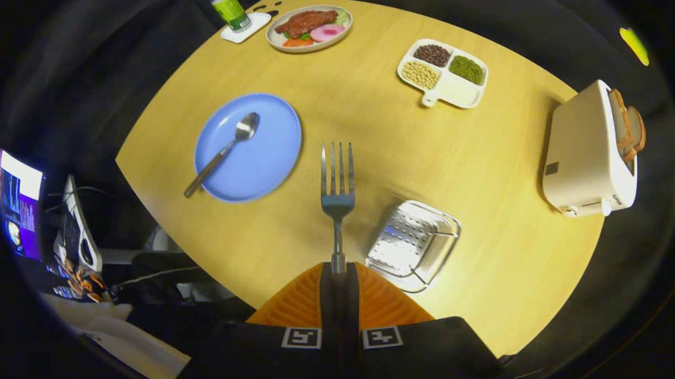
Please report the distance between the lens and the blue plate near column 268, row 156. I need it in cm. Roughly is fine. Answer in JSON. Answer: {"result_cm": 36}
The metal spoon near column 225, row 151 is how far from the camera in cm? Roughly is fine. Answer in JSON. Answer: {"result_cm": 37}
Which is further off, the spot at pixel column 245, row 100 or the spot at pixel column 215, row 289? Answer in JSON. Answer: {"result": "spot at pixel column 215, row 289"}
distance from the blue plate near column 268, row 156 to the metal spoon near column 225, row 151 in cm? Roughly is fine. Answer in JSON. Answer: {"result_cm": 8}
